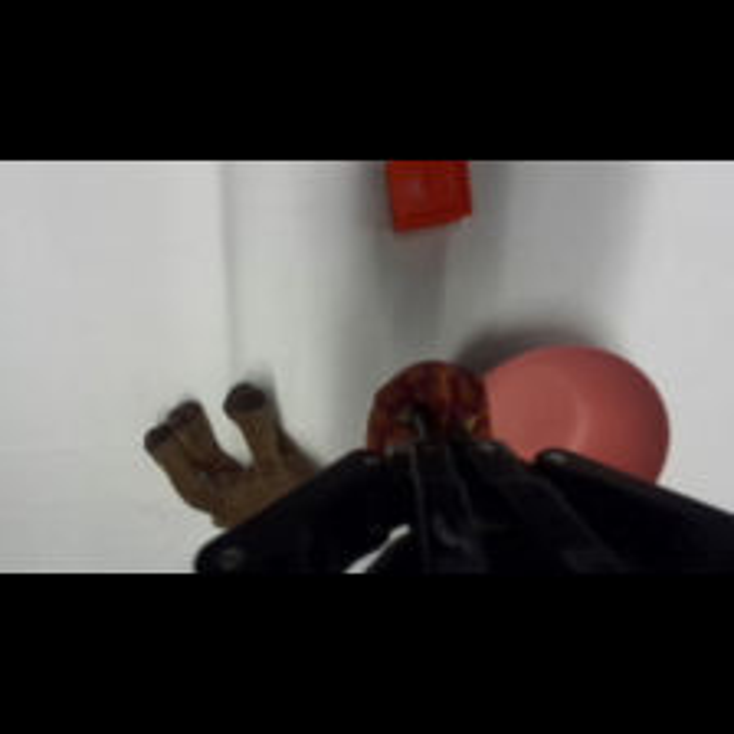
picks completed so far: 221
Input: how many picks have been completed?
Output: 221 picks
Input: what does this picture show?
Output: a black robot gripper over a white surface with a few objects around it, including a pinkish bowl and a red boxy item.
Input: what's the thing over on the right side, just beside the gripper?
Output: a pinkish-red bowl
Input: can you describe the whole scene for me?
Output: a black gripper reaches in from the bottom over a white cloth-like surface, with a round reddish patterned object at its tips. there's a pinkish bowl to the right and a brown, soft-looking thing with dark tips to the left. a red boxy object sits near the top.
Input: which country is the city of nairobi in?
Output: kenya
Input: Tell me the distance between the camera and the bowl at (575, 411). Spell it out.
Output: Thirty-six centimetres.
